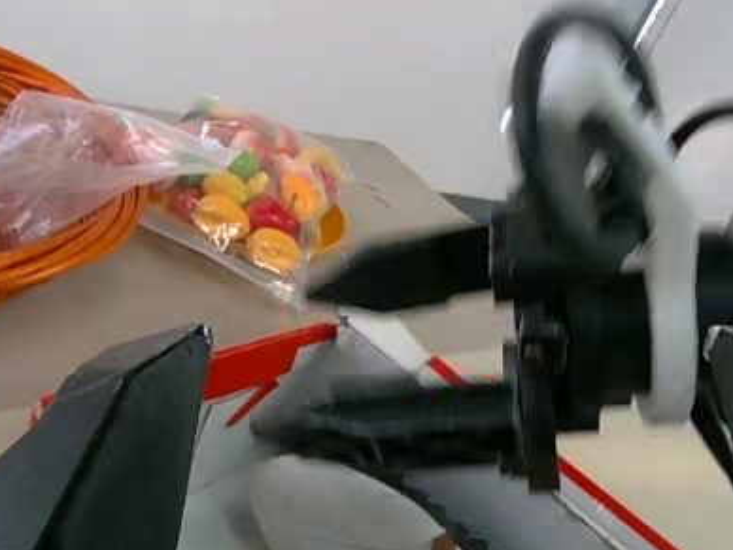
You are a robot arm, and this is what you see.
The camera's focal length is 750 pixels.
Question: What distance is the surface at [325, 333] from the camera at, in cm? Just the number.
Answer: 33.6

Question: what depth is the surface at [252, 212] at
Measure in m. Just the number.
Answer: 0.505

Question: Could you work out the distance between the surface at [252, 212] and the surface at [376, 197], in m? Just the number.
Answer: 0.251

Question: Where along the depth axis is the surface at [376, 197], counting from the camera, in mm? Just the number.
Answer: 738

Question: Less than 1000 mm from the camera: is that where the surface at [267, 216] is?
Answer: Yep

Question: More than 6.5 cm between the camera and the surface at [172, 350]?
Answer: Yep

